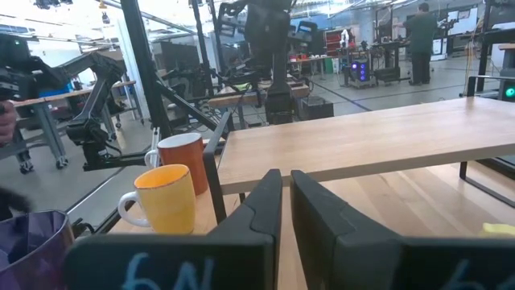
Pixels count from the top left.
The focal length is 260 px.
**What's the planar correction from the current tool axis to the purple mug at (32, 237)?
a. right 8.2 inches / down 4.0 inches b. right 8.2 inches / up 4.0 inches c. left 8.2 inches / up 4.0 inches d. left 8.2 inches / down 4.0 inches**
d

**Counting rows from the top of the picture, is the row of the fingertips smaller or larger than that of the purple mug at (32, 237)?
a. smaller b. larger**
a

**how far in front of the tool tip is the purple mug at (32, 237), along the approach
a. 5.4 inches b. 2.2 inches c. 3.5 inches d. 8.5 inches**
c

